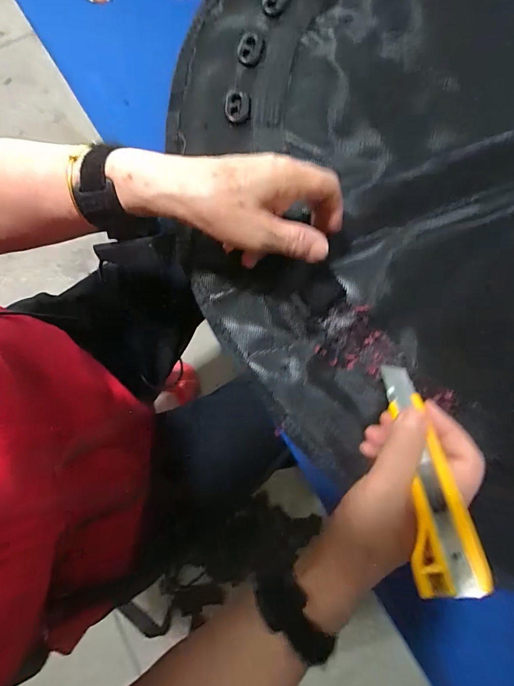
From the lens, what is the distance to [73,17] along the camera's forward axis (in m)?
0.460

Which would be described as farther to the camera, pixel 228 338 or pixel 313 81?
pixel 313 81

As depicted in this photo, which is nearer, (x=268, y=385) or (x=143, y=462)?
(x=268, y=385)

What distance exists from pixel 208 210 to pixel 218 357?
883 millimetres

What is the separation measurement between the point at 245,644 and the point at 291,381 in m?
0.203

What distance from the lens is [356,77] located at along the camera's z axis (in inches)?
16.12

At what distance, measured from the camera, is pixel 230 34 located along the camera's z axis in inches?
16.43

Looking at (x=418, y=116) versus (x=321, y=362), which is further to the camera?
(x=418, y=116)

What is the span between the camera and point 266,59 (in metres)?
0.411

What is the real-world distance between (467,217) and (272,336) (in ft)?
0.793

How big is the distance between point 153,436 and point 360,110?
1.487 ft

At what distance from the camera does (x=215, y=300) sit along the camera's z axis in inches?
13.72

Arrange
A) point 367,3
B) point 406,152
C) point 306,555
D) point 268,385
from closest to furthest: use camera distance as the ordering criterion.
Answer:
point 306,555
point 268,385
point 406,152
point 367,3

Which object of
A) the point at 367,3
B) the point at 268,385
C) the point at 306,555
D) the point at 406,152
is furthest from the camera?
the point at 367,3

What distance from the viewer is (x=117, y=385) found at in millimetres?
439

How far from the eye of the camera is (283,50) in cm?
41.2

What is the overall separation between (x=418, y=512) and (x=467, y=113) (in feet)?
1.389

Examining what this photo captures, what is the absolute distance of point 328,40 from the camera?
16.52 inches

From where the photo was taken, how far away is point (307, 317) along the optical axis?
0.340 m

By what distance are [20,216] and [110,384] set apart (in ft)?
0.682

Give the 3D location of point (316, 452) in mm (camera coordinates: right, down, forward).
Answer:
(54, 99, 323)

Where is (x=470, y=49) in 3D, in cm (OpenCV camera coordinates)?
(24.7, -34.0, 41.3)

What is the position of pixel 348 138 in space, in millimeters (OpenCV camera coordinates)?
(98, -220, 384)
